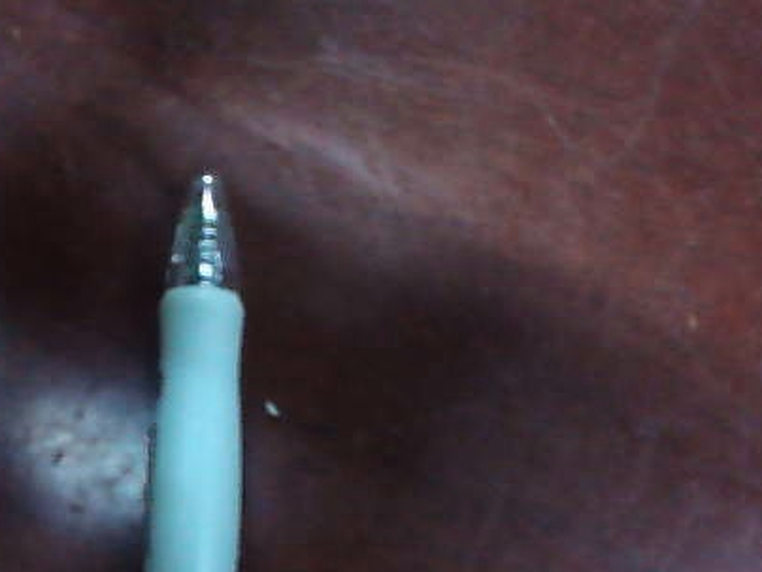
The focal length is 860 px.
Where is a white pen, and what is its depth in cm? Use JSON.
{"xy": [198, 433], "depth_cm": 10.1}
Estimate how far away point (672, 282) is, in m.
0.115
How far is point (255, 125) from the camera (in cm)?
11.9
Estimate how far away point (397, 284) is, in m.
0.115
